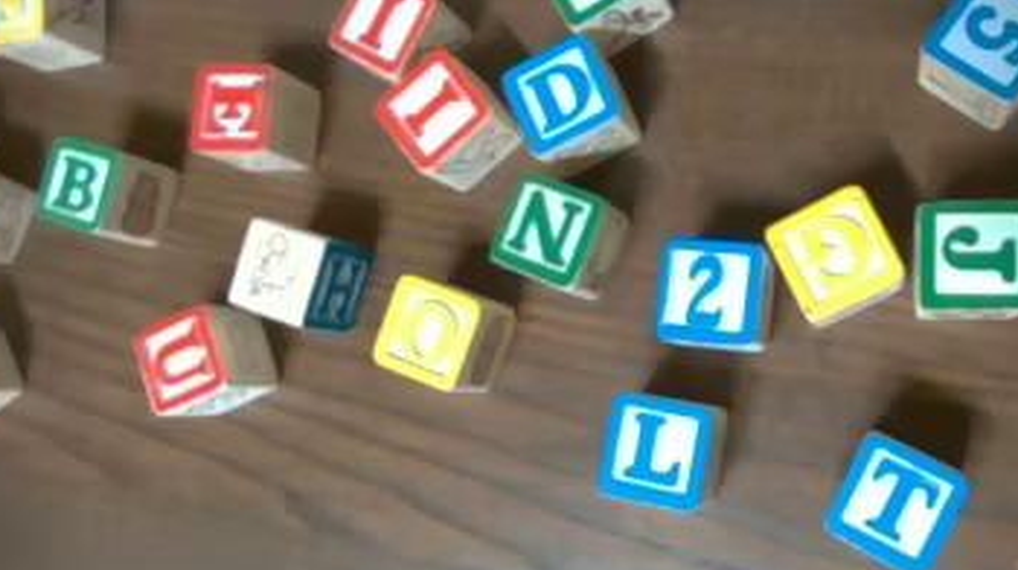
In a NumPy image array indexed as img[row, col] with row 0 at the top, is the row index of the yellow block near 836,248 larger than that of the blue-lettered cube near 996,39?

yes

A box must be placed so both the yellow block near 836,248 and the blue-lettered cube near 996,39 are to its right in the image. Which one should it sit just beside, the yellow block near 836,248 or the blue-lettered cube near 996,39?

the yellow block

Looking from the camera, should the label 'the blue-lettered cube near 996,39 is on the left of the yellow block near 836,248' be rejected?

yes

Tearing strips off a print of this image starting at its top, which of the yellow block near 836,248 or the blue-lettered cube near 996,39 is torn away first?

the blue-lettered cube

